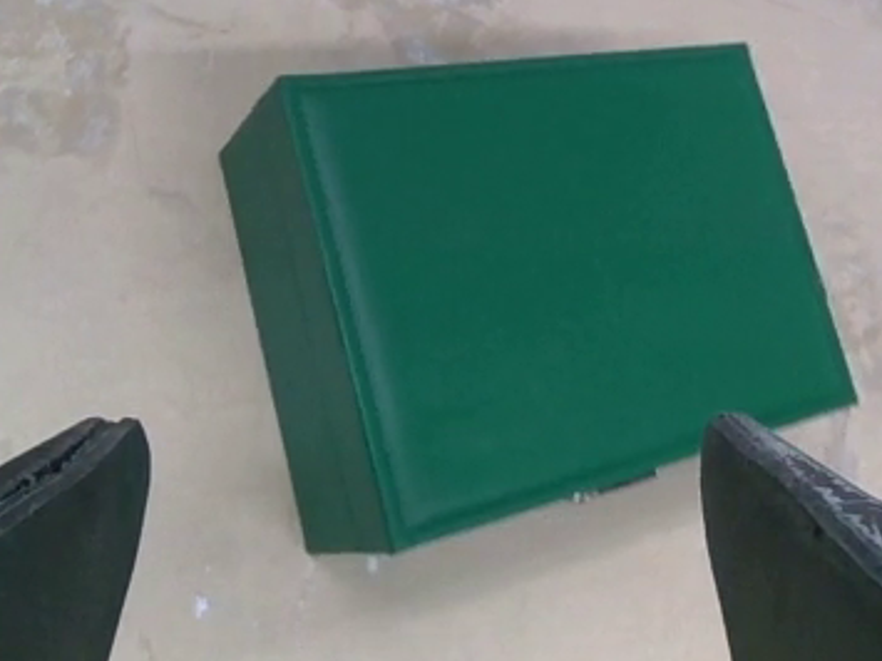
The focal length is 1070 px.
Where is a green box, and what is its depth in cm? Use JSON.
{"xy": [535, 291], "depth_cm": 40.2}
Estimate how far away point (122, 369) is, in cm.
41.2
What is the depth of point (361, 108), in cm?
38.9
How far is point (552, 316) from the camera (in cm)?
40.2
